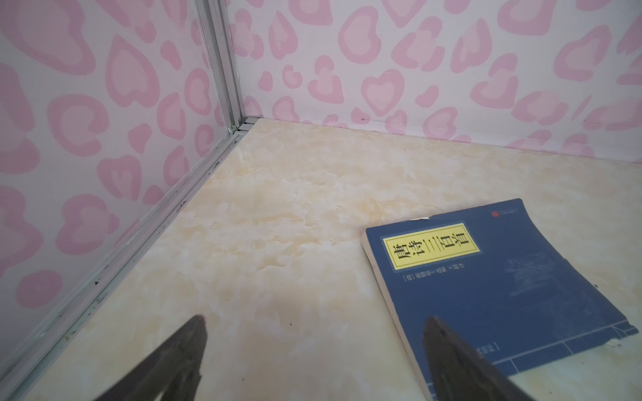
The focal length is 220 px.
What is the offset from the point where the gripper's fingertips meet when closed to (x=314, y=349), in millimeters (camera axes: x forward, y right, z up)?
(81, 3, -58)

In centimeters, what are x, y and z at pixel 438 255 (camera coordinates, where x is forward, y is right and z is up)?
(21.4, 12.0, -5.0)

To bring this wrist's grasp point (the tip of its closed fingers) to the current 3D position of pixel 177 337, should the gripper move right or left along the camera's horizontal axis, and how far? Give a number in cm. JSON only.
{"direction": "left", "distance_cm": 4.7}

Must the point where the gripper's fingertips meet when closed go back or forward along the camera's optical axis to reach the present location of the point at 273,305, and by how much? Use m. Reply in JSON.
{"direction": "forward", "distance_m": 0.104}

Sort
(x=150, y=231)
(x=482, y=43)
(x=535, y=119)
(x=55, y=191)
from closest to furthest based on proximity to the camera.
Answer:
(x=55, y=191)
(x=150, y=231)
(x=482, y=43)
(x=535, y=119)

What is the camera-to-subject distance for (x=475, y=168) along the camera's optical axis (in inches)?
13.28

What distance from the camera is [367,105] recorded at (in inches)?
16.65

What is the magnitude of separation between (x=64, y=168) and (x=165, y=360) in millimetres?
272

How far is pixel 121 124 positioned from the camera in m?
0.277

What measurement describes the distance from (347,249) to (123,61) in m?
0.333

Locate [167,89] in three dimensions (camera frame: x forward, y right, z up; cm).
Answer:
(33.1, -21.4, 15.3)

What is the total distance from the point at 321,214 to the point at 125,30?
1.008 feet

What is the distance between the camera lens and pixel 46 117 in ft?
0.689

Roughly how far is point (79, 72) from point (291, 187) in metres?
0.247

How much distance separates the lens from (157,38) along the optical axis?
0.304 metres

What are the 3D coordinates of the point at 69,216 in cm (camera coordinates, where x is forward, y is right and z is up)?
(23.9, -25.9, -1.6)

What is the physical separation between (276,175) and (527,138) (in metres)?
0.443

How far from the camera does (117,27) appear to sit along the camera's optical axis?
0.255m

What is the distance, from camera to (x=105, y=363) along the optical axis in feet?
0.550

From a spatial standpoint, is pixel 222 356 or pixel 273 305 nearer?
pixel 222 356

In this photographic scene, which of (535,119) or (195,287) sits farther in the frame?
(535,119)

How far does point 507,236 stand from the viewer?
0.229m

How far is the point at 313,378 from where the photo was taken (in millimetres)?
162

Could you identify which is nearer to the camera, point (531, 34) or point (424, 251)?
point (424, 251)

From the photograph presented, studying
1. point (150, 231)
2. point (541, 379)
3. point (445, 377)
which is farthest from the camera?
point (150, 231)

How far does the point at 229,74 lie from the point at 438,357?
478mm

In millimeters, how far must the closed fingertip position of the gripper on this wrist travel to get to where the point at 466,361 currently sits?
55
